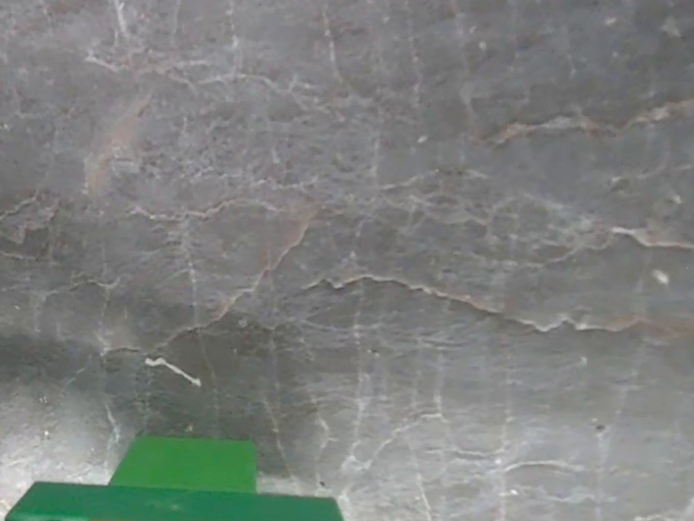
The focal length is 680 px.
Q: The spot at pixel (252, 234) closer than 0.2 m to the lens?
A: Yes.
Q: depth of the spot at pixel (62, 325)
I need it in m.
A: 0.166 m.
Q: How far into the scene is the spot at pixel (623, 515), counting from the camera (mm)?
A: 187 mm.
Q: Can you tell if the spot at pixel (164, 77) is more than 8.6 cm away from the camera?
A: Yes.
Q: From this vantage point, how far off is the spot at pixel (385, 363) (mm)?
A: 179 mm.
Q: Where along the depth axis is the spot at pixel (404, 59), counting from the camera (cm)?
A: 17.8 cm.
